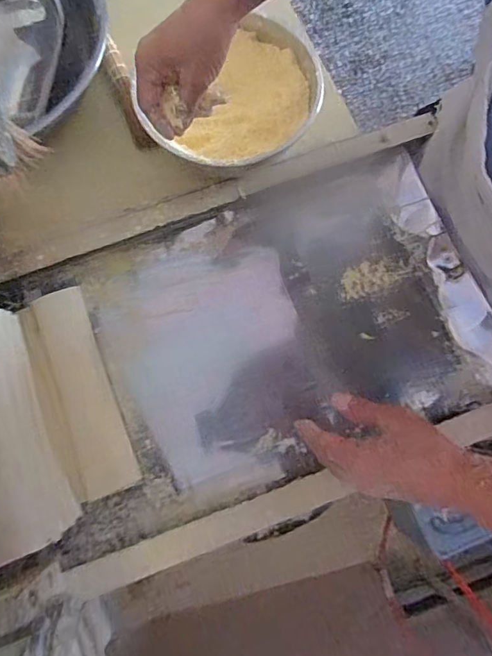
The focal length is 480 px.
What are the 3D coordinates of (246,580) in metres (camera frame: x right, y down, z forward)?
(-0.009, 0.520, 1.137)

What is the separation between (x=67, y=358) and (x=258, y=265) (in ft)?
0.984

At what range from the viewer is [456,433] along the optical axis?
2.060 ft

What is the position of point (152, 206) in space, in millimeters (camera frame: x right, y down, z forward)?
(-133, -174, 656)

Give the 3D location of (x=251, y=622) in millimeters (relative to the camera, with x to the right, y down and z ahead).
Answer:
(1, 584, 1108)

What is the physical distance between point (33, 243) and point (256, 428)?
1.290 feet

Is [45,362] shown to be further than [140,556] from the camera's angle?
Yes

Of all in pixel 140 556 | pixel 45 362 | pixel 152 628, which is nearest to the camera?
pixel 140 556

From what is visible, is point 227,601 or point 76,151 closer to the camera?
point 76,151

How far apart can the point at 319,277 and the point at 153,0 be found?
533 mm

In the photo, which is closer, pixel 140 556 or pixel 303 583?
pixel 140 556

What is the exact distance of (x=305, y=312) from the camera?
0.705m

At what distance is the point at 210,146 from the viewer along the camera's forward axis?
65.3 cm

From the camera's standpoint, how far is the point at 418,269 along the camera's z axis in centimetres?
71.6

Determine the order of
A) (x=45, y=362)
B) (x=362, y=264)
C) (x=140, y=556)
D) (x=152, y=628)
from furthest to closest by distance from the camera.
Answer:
(x=152, y=628)
(x=362, y=264)
(x=45, y=362)
(x=140, y=556)

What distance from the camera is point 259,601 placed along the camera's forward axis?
1.129 m

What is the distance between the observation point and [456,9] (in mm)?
1399

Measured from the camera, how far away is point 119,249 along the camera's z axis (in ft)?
2.254

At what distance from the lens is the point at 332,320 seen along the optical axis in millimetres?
704

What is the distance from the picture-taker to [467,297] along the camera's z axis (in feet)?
2.289

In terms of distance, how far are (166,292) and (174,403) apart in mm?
155

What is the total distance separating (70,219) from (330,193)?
388 millimetres

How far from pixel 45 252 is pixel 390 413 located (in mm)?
469
